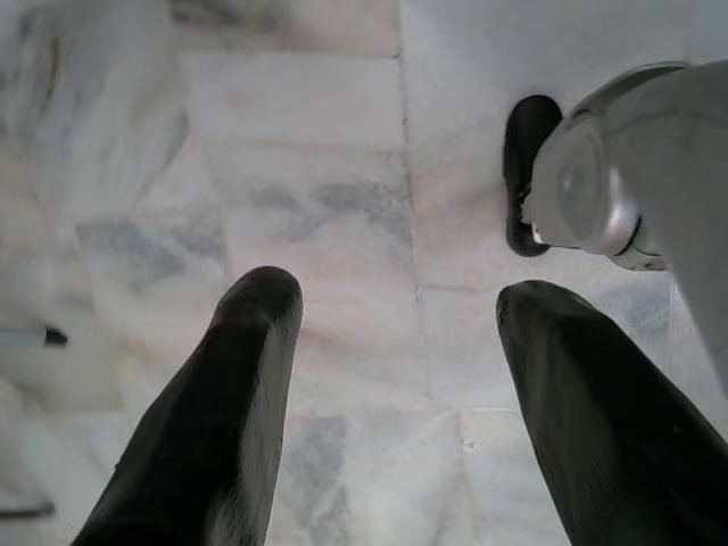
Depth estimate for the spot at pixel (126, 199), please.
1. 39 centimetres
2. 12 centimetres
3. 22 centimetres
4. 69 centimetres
4
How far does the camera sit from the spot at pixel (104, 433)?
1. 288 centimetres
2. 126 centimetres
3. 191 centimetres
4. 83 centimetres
4
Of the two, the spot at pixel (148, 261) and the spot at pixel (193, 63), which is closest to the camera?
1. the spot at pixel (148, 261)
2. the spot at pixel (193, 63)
2
